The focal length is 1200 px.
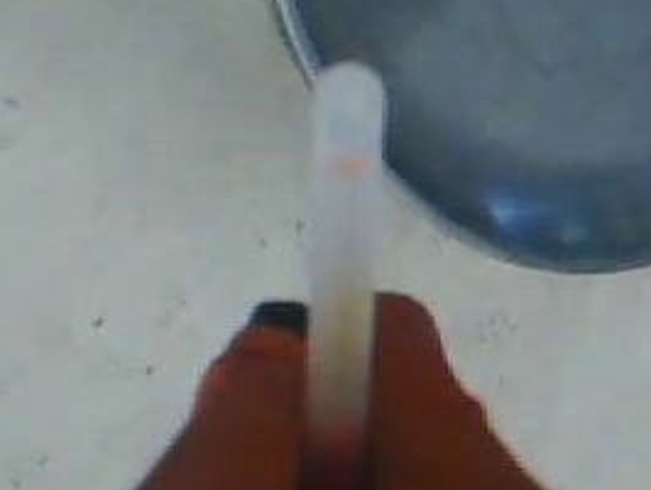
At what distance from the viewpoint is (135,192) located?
27.0 centimetres

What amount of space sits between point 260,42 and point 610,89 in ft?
0.397

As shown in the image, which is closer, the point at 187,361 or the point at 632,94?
the point at 187,361

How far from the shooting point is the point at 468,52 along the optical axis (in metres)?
0.316

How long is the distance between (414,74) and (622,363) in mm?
132

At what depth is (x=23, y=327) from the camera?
26.2 centimetres

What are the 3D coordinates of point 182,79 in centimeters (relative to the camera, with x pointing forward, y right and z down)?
(27.0, -3.2, -3.7)

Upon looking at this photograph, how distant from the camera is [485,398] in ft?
1.152

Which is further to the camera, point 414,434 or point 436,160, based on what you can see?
point 436,160

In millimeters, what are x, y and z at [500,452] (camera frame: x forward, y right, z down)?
(89, 13, 15)

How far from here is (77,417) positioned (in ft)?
0.902

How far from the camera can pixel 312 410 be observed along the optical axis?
9.8cm

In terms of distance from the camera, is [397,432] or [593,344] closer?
[397,432]

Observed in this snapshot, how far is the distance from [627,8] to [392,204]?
0.316ft

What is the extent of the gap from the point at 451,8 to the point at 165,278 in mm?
102

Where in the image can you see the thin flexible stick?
[343,243]

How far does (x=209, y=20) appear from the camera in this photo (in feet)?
0.884

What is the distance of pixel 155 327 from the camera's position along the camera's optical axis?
281mm
